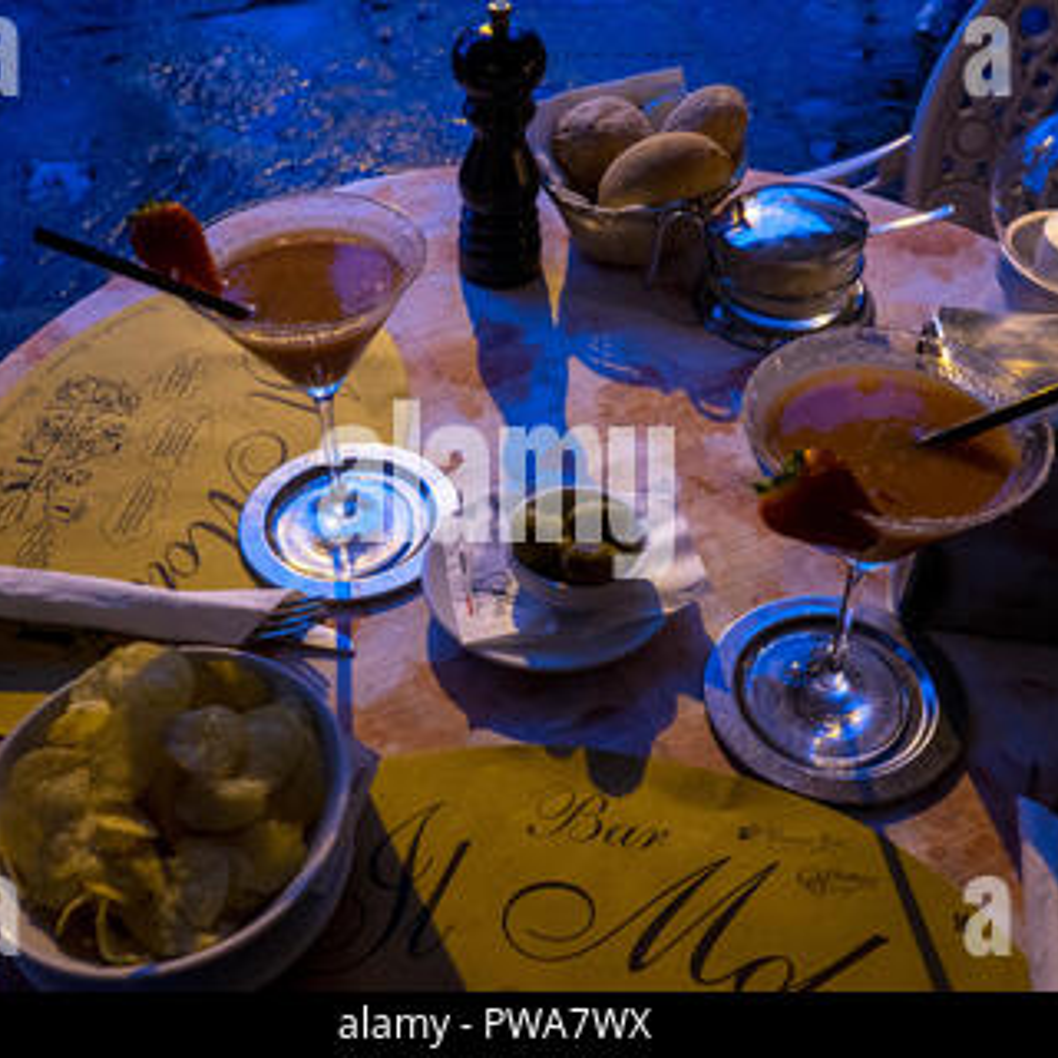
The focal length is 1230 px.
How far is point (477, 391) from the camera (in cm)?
69.9
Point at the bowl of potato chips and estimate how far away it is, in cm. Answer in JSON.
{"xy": [166, 821], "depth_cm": 43.8}
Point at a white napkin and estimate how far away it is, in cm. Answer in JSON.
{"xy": [97, 603], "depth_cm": 54.8}
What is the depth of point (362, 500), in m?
0.63
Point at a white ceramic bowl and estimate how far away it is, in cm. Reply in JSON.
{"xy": [229, 947], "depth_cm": 39.8}
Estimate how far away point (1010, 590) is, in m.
0.54
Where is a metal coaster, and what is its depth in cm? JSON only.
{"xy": [831, 781], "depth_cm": 49.8}
